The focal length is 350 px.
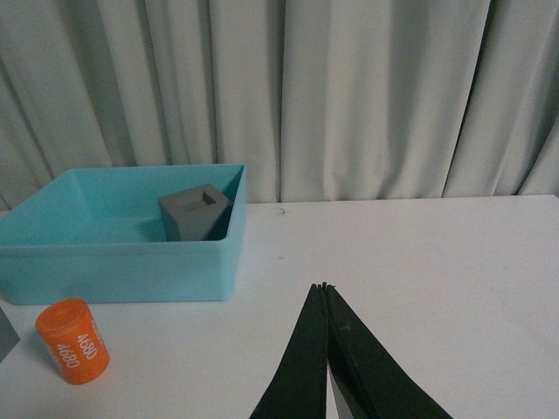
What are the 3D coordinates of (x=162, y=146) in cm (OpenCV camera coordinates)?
(-21.0, -12.1, 62.3)

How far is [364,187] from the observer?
0.688 m

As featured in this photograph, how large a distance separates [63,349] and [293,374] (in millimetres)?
357

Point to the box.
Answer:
(121, 262)

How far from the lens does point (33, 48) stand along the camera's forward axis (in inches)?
20.59

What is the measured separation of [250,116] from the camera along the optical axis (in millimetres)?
598

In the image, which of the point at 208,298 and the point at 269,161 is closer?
the point at 208,298

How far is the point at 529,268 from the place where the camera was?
0.508m

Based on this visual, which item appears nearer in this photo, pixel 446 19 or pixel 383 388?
pixel 383 388

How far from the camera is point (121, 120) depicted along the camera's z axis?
60.9 cm

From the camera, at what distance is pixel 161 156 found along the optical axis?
0.631 m

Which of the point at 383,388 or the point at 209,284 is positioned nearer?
the point at 383,388

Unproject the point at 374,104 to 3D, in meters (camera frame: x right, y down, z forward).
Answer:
(0.161, -0.187, 0.592)

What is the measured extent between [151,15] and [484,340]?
61.6cm

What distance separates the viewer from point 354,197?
0.703 metres

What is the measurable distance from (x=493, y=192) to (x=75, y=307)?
729 mm

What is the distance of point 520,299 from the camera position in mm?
455

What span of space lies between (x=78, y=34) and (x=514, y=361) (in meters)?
0.739
